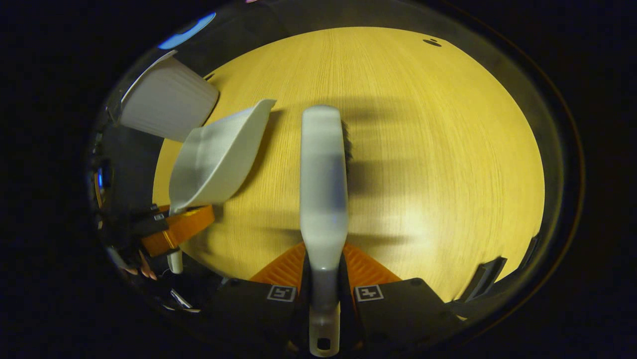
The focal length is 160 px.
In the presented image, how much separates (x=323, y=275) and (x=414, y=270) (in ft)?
0.341

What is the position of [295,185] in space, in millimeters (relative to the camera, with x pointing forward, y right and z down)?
(153, -23, 2)

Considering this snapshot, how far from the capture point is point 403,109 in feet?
0.446

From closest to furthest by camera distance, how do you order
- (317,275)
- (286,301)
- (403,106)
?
1. (286,301)
2. (317,275)
3. (403,106)

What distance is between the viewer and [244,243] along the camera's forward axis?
0.530 ft

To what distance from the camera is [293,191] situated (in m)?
0.153

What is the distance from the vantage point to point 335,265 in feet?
0.320

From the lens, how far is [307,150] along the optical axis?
110 mm

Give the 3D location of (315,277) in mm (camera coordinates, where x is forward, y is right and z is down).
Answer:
(94, -3, 75)

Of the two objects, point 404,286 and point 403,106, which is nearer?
point 404,286

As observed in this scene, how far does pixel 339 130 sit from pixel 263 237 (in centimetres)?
14.2

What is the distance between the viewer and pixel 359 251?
0.373ft

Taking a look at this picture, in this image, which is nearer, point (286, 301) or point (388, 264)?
point (286, 301)

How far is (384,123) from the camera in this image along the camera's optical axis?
0.140m

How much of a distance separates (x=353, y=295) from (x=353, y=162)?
0.121 meters

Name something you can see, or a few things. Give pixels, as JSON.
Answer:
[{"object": "desktop", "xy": [438, 149]}, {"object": "dustpan", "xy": [214, 154]}]

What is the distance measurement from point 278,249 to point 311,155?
0.379ft

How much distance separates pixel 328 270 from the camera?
0.313ft
